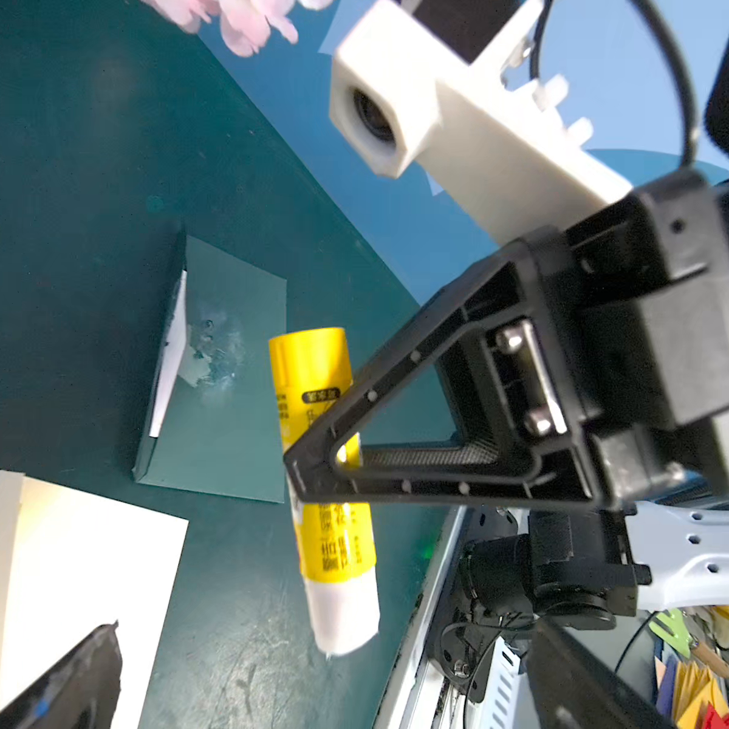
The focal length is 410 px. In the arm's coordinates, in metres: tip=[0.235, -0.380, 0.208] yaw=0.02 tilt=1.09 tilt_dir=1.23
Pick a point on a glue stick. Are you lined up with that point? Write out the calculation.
Glue stick: pixel (310, 355)
Spot straight below the gripper: (140, 629)
Offset right in the image ≈ -0.006 m, after correcting for the viewing angle (in raw pixels, the point is right of the landing spot)
Offset up in the image ≈ 0.067 m
Image right, in the arm's axes = (cos(yaw), sin(yaw)) = (cos(0.02), sin(0.02)) = (1.000, 0.020)
Image up, in the arm's axes = (-sin(yaw), cos(yaw)) = (-0.020, 1.000)
Move = offset right * image right + offset up * image up = -0.006 * (1.000, 0.020) + 0.067 * (-0.020, 1.000) = (-0.007, 0.067) m
New position = tip + move = (0.235, -0.380) + (-0.007, 0.067) = (0.228, -0.313) m
Length of the move = sqrt((-0.007)^2 + 0.067^2) = 0.067 m
Lined up (within 0.02 m)? 0.067 >= 0.02, so no
